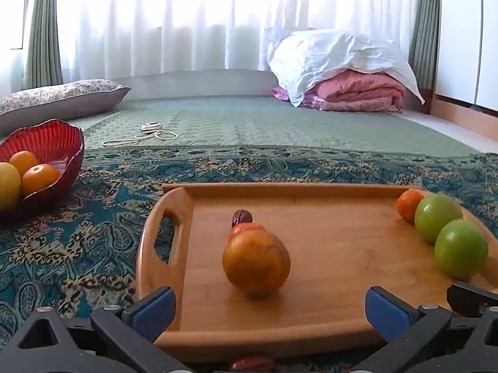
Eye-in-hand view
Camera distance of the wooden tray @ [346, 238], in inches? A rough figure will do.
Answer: 13 in
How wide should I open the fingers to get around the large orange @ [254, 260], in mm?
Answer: 49 mm
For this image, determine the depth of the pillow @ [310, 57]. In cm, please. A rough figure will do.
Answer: 129 cm
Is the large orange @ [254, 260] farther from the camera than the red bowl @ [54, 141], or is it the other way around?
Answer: The red bowl
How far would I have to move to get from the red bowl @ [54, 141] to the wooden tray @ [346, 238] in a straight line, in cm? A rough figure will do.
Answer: 50 cm
